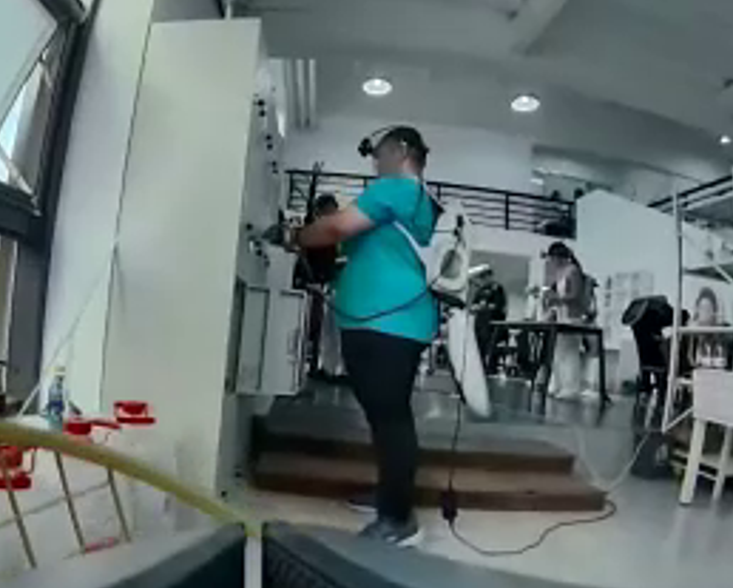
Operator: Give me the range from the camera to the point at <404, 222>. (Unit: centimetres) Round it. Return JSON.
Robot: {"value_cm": 172}
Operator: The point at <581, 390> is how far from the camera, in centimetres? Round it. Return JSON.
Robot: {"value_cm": 431}
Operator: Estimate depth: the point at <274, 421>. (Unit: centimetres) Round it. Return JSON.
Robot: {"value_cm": 229}
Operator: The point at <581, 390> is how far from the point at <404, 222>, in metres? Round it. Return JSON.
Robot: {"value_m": 3.52}
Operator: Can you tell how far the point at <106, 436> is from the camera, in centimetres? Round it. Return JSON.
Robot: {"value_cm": 88}
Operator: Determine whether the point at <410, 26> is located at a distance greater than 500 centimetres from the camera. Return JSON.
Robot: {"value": false}
